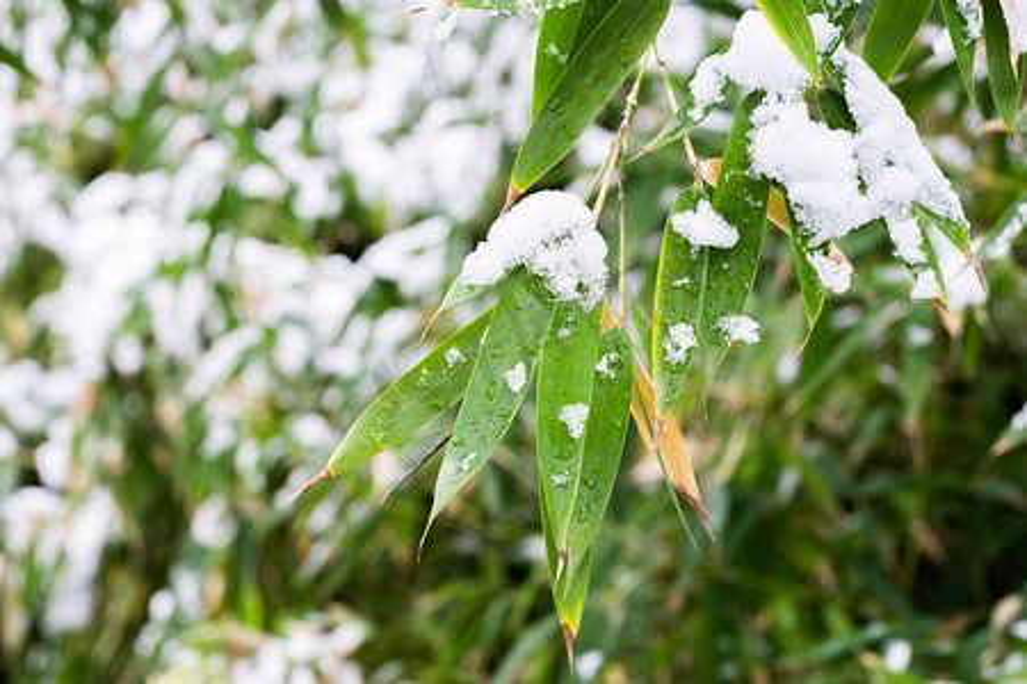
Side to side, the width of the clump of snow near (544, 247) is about 1.5 in.
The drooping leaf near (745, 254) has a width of 0.6 in.
